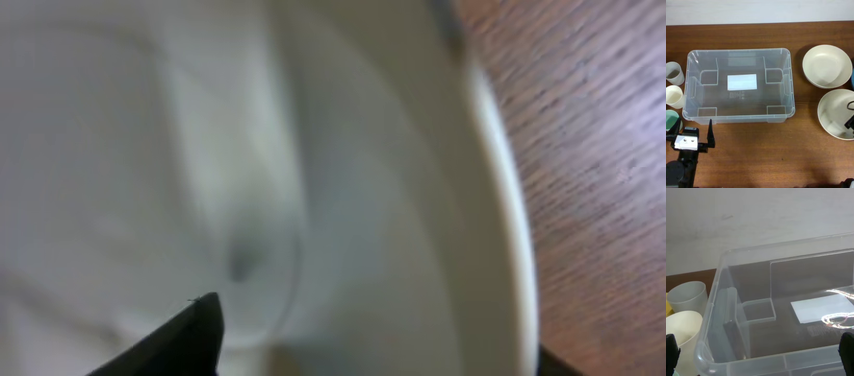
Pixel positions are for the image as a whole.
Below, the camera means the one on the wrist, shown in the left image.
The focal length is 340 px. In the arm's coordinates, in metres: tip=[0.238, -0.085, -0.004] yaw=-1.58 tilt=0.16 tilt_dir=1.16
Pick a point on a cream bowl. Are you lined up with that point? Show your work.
Cream bowl: at (363, 156)
Where the gripper would land: (333, 292)
Error right in the picture ~ 0.008 m
Error up in the picture ~ 0.043 m
Picture right, in the arm's axes = (cos(yaw), sin(yaw)) = (cos(-1.58), sin(-1.58)) = (-0.009, -1.000)
Picture up, in the arm's axes = (-sin(yaw), cos(yaw)) = (1.000, -0.009)
Move = error right * picture right + error up * picture up = 0.008 * (-0.009, -1.000) + 0.043 * (1.000, -0.009) = (0.043, -0.008) m
Goal = tip + move = (0.238, -0.085) + (0.043, -0.008) = (0.281, -0.093) m
Distance to move = sqrt(0.043**2 + (-0.008)**2) = 0.044 m
Lined up (within 0.02 m)? 0.044 >= 0.02, so no
